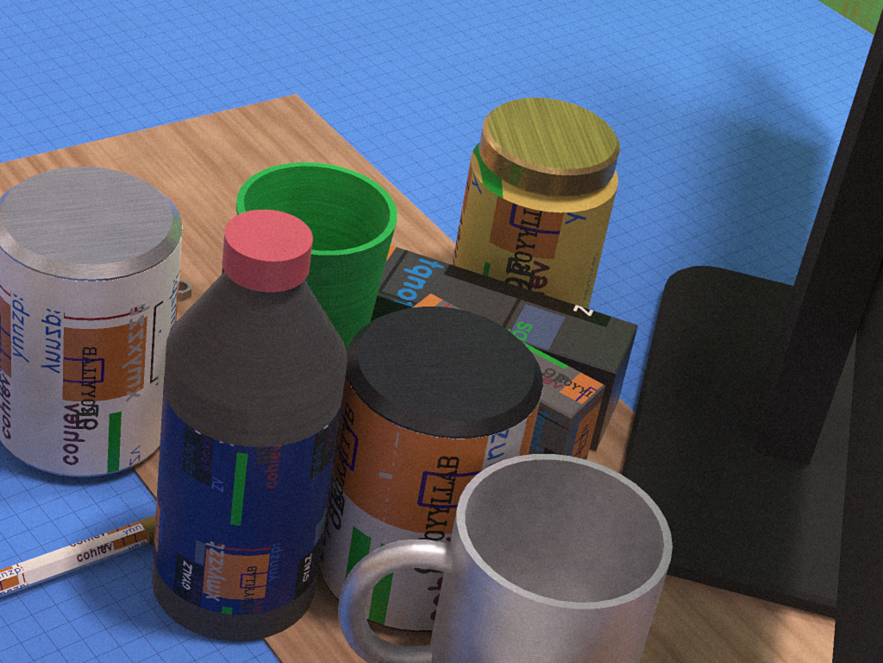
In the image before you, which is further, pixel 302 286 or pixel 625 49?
pixel 625 49

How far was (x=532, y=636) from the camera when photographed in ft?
2.050

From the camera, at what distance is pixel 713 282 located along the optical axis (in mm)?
920

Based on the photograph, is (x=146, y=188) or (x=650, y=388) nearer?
(x=146, y=188)

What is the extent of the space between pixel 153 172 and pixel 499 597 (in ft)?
1.318

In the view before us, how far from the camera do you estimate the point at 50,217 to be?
2.351ft

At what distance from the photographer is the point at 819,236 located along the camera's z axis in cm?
76.9

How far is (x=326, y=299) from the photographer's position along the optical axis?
2.430 feet

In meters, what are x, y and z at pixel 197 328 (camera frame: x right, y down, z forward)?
(-0.085, -0.001, 0.640)

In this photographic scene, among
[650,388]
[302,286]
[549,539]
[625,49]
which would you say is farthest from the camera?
[625,49]

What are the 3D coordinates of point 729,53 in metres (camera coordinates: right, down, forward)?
(0.177, -0.171, 1.135)

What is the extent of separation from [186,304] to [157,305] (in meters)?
0.140

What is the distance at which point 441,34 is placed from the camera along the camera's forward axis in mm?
1103

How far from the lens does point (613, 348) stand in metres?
0.806

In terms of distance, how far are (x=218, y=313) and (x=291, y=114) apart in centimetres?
38.9

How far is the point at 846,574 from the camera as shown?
0.647m

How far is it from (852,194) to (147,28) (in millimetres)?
480
